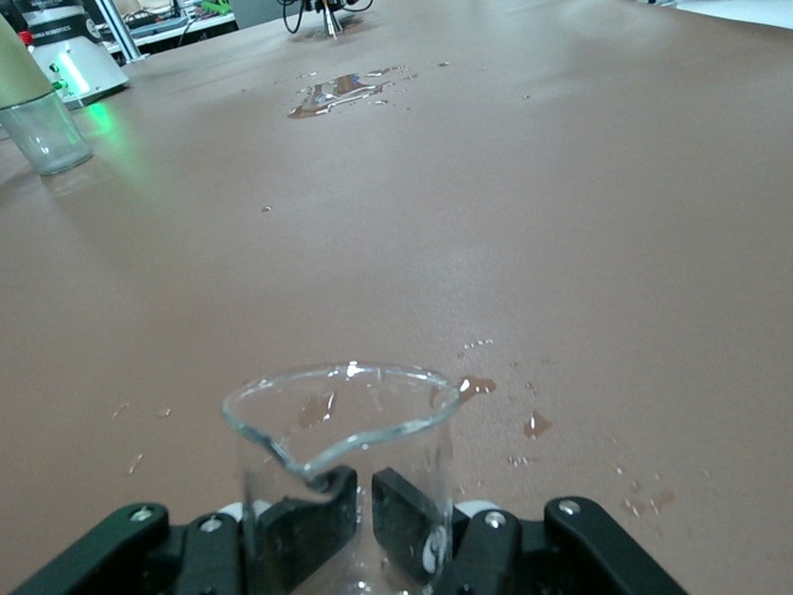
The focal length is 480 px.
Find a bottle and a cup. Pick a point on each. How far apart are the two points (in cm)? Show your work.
Bottle: at (37, 120), depth ≈ 57.6 cm
Cup: at (345, 443), depth ≈ 16.6 cm
Offset in the image plane ≈ 49.7 cm
Depth offset = 57.6 − 16.6 = 41.0 cm
Straight-line distance = √(offset in the image plane² + depth offset²) = √(49.7² + 41.0²) = 64.4 cm
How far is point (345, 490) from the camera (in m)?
0.124
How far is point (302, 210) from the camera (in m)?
0.358
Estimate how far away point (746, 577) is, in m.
0.122
